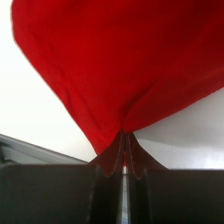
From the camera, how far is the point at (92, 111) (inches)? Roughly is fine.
roughly 6 in

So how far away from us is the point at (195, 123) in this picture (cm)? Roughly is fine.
roughly 12 cm

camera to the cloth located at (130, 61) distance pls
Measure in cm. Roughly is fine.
roughly 13 cm

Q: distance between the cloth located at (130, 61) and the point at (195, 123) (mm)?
roughly 62 mm

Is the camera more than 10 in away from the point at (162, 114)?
no

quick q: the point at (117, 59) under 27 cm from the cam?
yes

